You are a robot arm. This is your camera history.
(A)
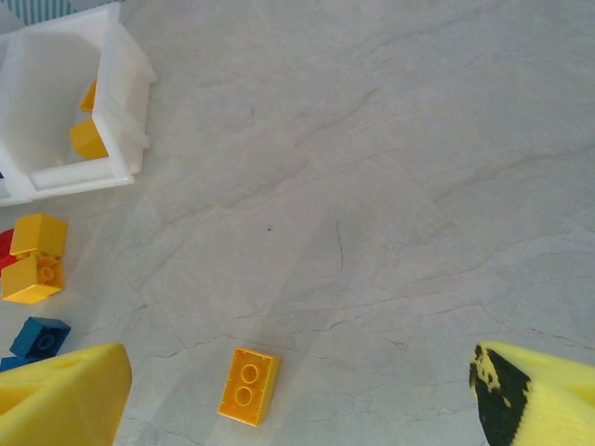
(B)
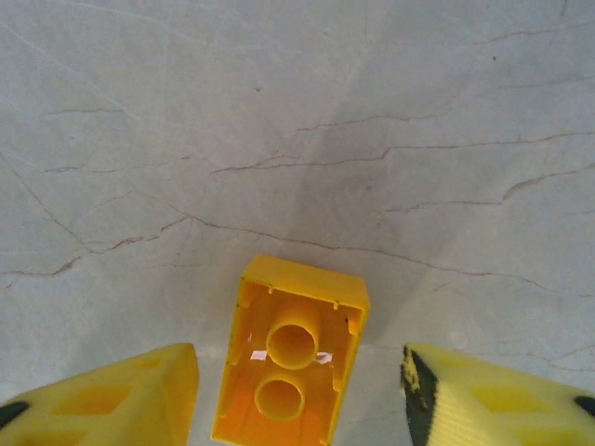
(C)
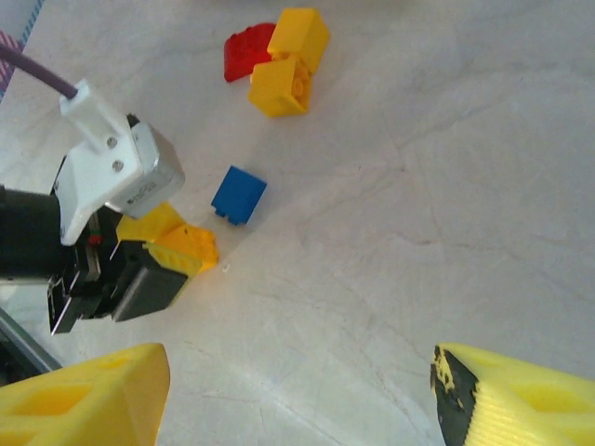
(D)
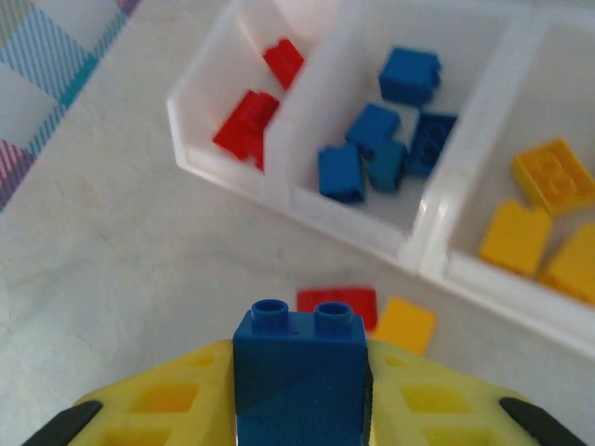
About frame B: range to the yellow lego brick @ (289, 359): 4 in
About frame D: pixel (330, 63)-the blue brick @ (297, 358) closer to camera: The blue brick @ (297, 358)
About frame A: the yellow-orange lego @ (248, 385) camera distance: 11 in
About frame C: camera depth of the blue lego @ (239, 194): 12 in
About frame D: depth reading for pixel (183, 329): 13 in
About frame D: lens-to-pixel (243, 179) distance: 12 in
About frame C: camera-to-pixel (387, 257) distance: 10 in
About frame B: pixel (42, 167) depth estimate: 4 in
